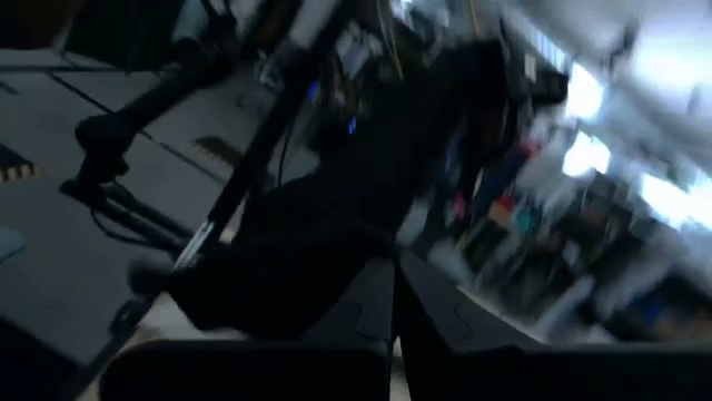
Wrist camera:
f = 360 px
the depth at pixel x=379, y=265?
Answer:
Its depth is about 3.6 inches.
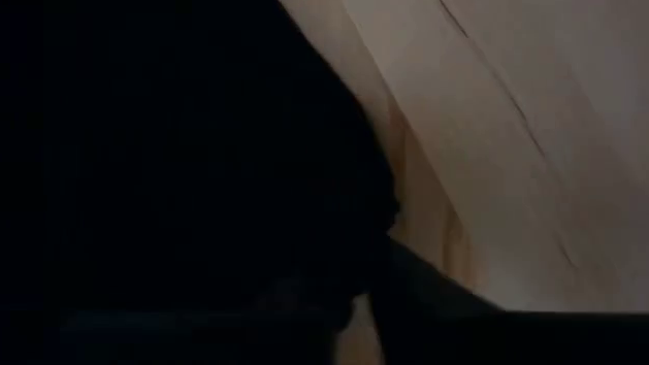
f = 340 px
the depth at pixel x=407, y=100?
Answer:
Its depth is about 4.2 inches.
